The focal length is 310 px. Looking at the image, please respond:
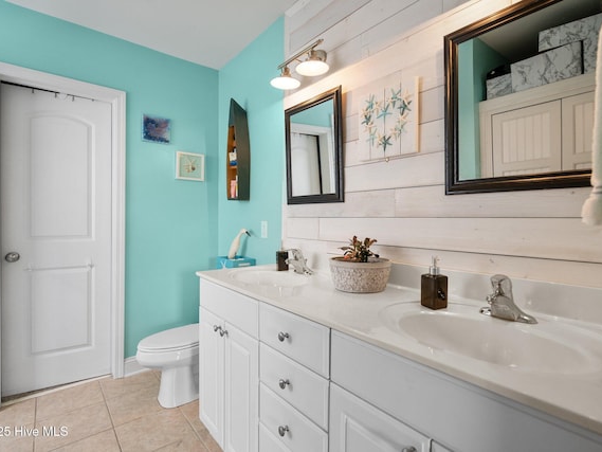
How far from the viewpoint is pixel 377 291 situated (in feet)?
3.98

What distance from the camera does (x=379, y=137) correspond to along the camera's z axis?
1395 mm

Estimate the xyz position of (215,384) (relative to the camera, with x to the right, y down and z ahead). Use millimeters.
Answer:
(-431, 801, 1593)

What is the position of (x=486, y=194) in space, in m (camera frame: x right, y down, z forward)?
(0.63, -0.11, 1.05)

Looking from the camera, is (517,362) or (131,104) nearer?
(517,362)

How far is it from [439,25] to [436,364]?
1199 millimetres

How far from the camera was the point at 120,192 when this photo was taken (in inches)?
91.1

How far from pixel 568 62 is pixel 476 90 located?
0.81 ft

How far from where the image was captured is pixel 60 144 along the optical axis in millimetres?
2174

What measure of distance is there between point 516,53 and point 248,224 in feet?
6.01

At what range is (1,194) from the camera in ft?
6.51

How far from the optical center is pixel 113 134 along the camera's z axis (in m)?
2.32

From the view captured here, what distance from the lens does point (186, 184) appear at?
263cm

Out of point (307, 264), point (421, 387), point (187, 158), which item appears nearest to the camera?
point (421, 387)

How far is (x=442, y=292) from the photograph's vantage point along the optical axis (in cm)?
100

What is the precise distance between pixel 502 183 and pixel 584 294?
386mm

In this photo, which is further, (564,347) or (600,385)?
(564,347)

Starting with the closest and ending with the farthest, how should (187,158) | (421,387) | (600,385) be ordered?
(600,385)
(421,387)
(187,158)

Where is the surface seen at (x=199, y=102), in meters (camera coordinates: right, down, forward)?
(-0.86, -1.05, 2.67)

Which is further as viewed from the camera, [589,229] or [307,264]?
[307,264]

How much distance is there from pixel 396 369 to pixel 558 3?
1.12 meters

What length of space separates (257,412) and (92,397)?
1.51m

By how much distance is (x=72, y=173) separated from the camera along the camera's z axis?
2.21 meters
